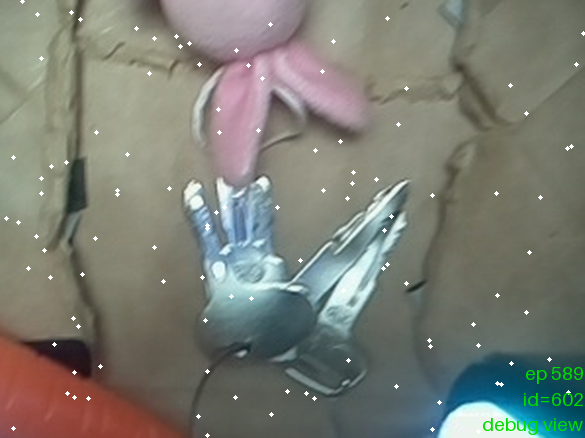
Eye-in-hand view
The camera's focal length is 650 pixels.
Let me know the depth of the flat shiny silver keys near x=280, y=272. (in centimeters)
17.9 cm.

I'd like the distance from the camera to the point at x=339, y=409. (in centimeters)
18.7 cm.

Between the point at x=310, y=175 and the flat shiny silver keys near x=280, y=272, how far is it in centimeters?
2.8 cm.

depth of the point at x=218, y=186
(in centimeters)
17.3 cm.

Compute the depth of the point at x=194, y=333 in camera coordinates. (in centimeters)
17.7 cm.

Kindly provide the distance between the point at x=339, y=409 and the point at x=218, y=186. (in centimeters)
7.2 cm.

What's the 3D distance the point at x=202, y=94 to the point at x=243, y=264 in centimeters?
4.7 cm.

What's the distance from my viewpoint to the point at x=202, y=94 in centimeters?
16.1 cm.

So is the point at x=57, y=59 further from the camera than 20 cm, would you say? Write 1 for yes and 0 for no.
0

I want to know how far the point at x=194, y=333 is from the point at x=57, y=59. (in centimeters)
8.2 cm.

